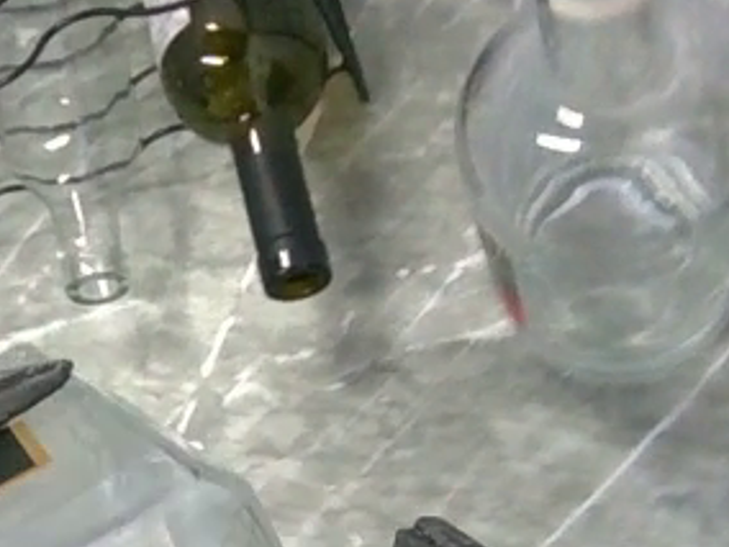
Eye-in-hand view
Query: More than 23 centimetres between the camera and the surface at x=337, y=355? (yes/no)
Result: yes
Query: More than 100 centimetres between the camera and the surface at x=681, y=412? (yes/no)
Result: no
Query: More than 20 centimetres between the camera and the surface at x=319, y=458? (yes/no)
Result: yes
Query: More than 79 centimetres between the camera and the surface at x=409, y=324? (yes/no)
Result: no
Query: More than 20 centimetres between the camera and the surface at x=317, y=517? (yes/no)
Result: yes
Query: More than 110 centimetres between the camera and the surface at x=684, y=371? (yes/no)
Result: no
